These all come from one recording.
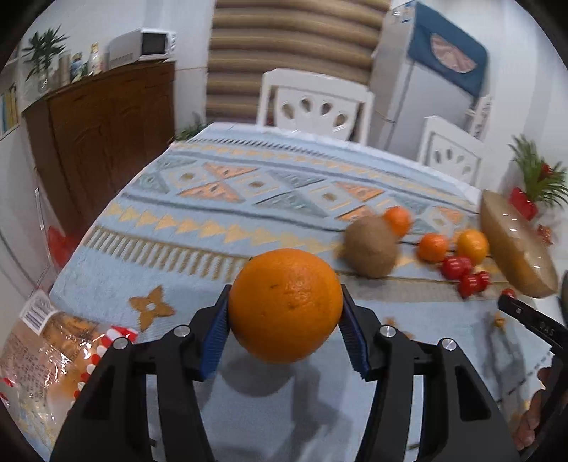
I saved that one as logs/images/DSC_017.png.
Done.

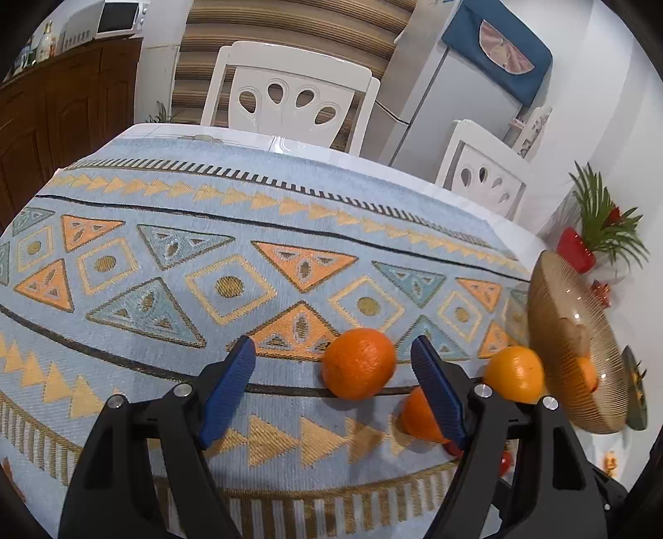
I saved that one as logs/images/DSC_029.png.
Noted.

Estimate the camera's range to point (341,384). About 0.123 metres
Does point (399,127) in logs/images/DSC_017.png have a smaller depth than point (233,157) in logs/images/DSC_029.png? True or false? False
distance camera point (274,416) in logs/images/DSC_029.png About 0.120 metres
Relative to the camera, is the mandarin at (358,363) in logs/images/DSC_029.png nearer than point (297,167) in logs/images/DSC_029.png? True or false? True
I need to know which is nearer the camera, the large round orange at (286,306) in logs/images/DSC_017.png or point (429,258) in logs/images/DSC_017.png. The large round orange at (286,306) in logs/images/DSC_017.png
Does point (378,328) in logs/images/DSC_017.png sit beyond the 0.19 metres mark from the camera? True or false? False
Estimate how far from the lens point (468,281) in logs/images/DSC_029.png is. About 0.255 metres
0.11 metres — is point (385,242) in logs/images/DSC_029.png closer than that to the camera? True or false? False
